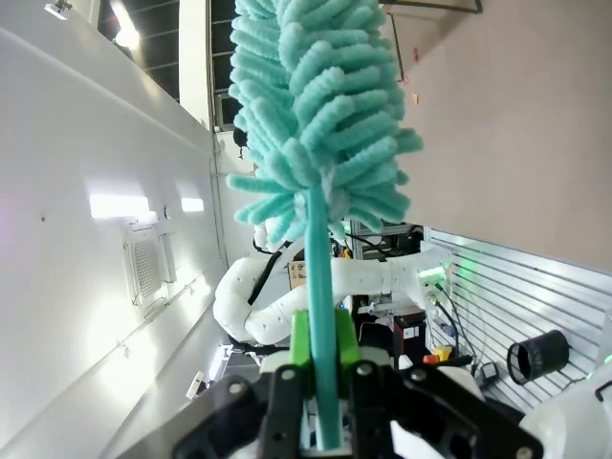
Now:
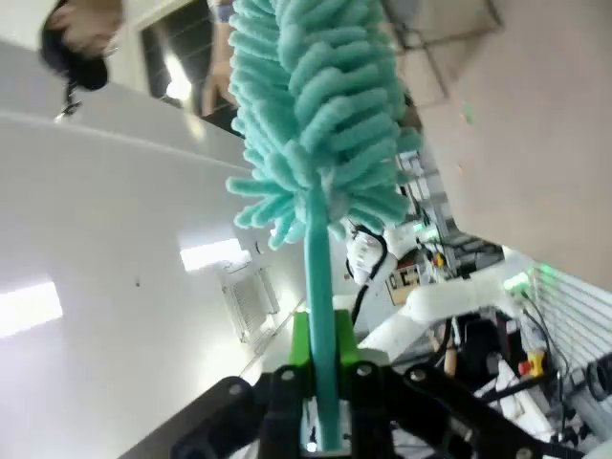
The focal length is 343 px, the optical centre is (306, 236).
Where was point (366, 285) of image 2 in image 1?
[278, 252]
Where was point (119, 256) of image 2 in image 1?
[29, 186]
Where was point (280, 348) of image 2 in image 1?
[172, 319]
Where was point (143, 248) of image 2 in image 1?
[55, 184]
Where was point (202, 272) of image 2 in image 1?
[106, 222]
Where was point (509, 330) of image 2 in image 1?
[406, 336]
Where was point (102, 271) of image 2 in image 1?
[10, 198]
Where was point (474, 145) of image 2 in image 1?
[421, 127]
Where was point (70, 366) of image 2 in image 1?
out of view
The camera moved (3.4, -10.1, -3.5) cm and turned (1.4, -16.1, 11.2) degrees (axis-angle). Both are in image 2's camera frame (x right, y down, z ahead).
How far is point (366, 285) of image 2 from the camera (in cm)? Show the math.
In image 1: (278, 252)
Lens distortion: small
Corrected for the turn = (278, 252) rotated by (-1.4, 16.1, -11.2) degrees = (379, 256)
Disparity in y = 256 − 285 = -29 px
Pixels from centre = 256 − 236 = 20 px
Depth = (focal length × move down − pixels from centre × move ahead) ÷ disparity = (343 × (-10.1) − 20 × (-3.5)) ÷ (-29) = (-3464.3 − (-70)) ÷ (-29) = -3394.3 ÷ (-29) = 117.0 cm
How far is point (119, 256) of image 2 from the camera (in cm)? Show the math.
In image 1: (29, 186)
Lens distortion: too large to triangulate
Depth by eye ≈ 191.4 cm
